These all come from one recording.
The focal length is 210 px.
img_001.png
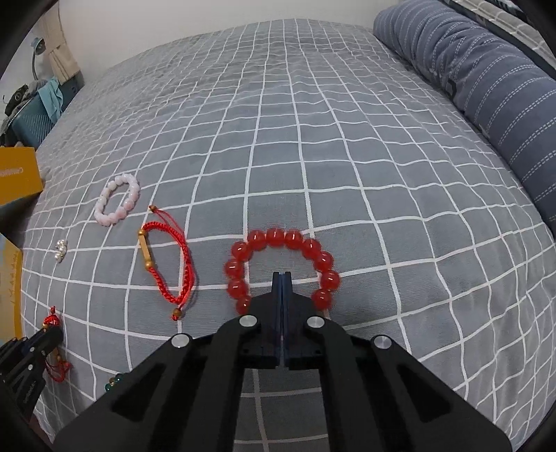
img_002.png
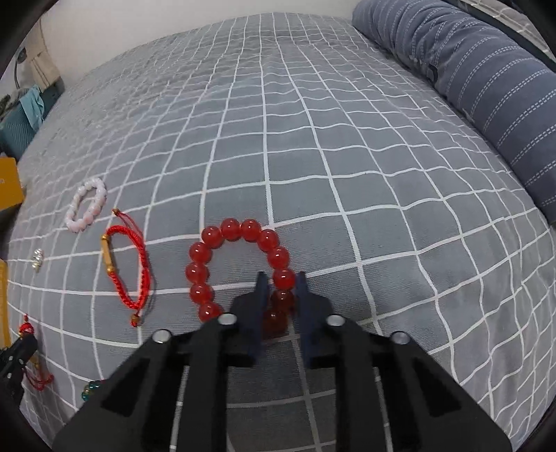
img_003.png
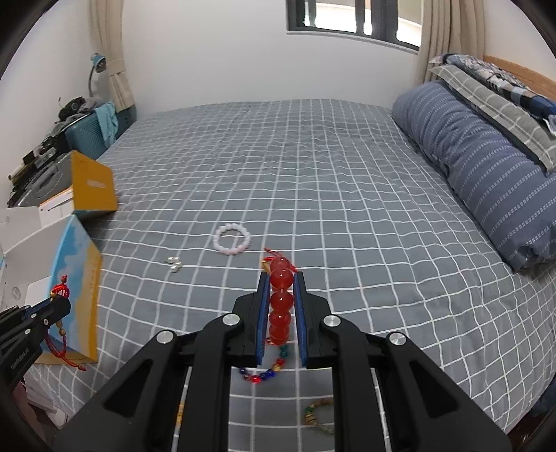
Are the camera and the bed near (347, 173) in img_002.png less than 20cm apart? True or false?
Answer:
True.
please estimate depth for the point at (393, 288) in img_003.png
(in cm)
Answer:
The distance between the camera and the point at (393, 288) in img_003.png comes out to 27.8cm.
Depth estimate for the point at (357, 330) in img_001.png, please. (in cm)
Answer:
The depth of the point at (357, 330) in img_001.png is 11.7cm.
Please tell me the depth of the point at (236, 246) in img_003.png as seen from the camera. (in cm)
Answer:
The scene depth at the point at (236, 246) in img_003.png is 35.2cm.
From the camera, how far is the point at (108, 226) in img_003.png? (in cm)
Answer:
From the lens, the point at (108, 226) in img_003.png is about 39.3cm away.
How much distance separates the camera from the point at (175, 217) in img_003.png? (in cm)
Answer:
Along the camera's viewing axis, the point at (175, 217) in img_003.png is 41.4cm out.
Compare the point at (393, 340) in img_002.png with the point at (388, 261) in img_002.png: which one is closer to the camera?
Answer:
Of the two, the point at (393, 340) in img_002.png and the point at (388, 261) in img_002.png, the one nearest the camera is the point at (393, 340) in img_002.png.
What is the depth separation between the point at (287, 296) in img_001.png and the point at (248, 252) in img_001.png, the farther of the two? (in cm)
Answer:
From the viewpoint, the point at (248, 252) in img_001.png is farther than the point at (287, 296) in img_001.png by approximately 5.1cm.
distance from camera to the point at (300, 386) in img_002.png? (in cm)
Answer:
Along the camera's viewing axis, the point at (300, 386) in img_002.png is 9.2cm out.
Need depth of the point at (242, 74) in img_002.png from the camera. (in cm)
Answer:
The camera sees the point at (242, 74) in img_002.png at a depth of 31.1cm.
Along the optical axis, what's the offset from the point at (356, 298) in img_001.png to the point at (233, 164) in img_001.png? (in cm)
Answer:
The camera's distance to the point at (233, 164) in img_001.png is greater than its distance to the point at (356, 298) in img_001.png by 7.2cm.
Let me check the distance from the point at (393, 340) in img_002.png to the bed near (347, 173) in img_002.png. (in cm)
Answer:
The actual distance between the point at (393, 340) in img_002.png and the bed near (347, 173) in img_002.png is close to 13.3cm.
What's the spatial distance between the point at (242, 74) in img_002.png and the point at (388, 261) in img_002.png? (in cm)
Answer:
Measured in 3D, the distance from the point at (242, 74) in img_002.png to the point at (388, 261) in img_002.png is 37.7cm.
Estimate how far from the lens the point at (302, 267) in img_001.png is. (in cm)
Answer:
The distance between the lens and the point at (302, 267) in img_001.png is 14.2cm.
